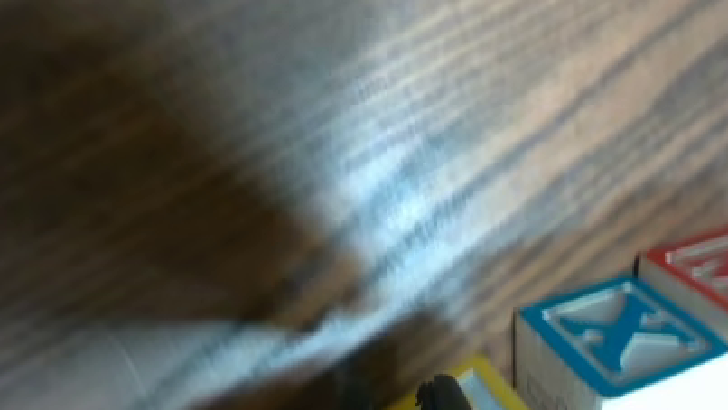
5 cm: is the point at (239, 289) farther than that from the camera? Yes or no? Yes
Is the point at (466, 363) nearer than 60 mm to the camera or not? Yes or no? No
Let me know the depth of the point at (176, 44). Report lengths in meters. 0.081 m
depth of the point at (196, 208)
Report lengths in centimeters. 9.1 cm
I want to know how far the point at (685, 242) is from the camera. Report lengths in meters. 0.127 m
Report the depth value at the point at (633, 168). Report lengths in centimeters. 11.6 cm
